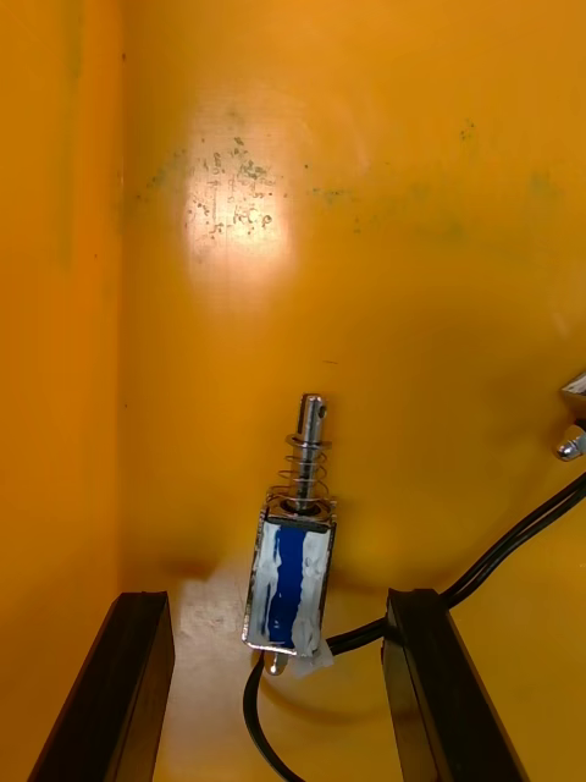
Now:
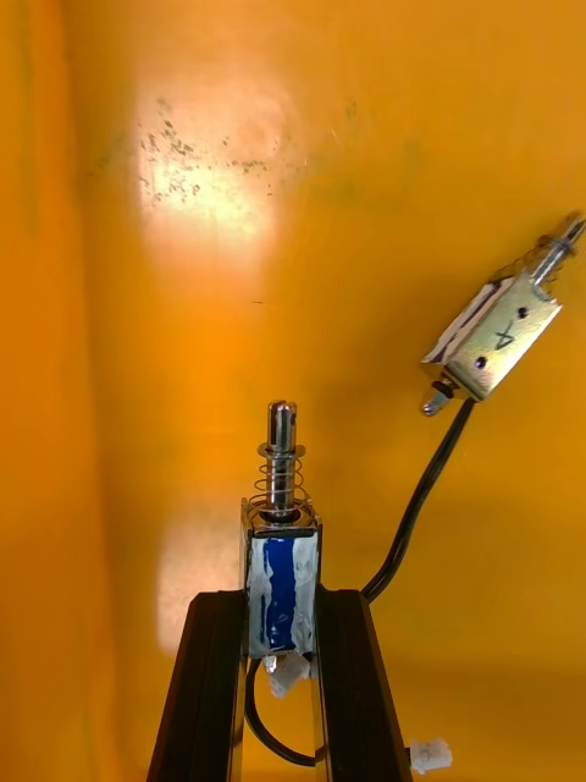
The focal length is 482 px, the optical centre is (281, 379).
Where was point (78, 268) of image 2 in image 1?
[114, 307]
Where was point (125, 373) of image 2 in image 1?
[158, 439]
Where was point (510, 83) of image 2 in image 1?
out of view
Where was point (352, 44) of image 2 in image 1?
[472, 55]
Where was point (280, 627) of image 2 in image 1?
moved
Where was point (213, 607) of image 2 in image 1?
on the gripper
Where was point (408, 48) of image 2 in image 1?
[542, 61]
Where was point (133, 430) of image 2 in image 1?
[162, 511]
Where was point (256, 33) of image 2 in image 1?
[355, 39]
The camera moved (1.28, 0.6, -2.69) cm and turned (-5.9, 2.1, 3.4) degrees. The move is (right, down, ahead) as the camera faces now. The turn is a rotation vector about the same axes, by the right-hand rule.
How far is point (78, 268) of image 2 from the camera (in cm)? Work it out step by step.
Match in image 1: (114, 307)
Lens distortion: small
With the camera's turn undone = (114, 307) rotated by (5.9, -2.1, -3.4) degrees = (85, 265)
Disparity in x = 85 - 78 = 7 px, too small to triangulate
Depth by eye ≈ 12.7 cm
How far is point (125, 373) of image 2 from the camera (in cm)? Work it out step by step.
Match in image 1: (158, 439)
Lens distortion: small
With the camera's turn undone = (158, 439) rotated by (5.9, -2.1, -3.4) degrees = (142, 397)
Disparity in y = 397 - 373 = 24 px
Pixels from centre = 397 - 379 = 18 px
Depth = (focal length · move down - pixels from centre · move ahead) / disparity = (482 · 0.6 - 18 · (-2.69)) / 24 = (289.2 - (-48.42)) / 24 = 337.62 / 24 = 14.1 cm
